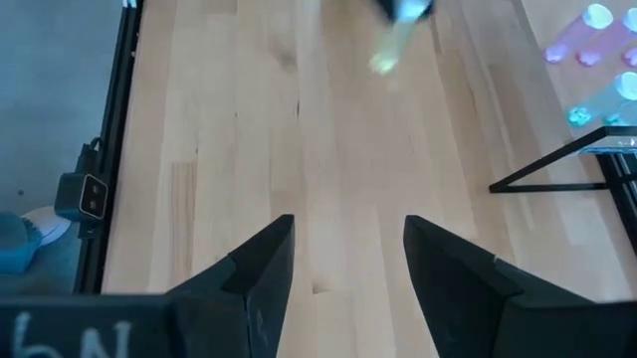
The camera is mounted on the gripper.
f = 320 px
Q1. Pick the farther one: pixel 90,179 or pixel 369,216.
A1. pixel 369,216

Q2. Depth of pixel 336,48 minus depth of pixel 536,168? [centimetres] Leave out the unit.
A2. 13.5

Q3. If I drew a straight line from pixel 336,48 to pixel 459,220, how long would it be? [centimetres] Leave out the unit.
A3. 32.7

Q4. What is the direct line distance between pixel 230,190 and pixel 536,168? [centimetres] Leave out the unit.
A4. 38.4

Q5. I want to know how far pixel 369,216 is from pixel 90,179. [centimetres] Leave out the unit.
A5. 33.7

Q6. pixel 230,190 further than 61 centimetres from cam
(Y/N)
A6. N.

